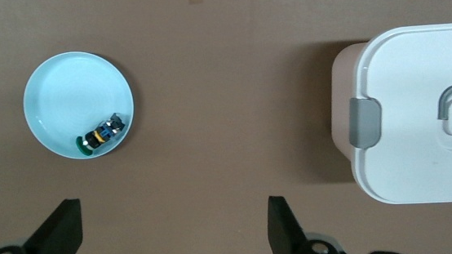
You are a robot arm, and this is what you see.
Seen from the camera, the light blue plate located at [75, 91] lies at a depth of 54 cm.
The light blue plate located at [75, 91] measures 19 cm across.
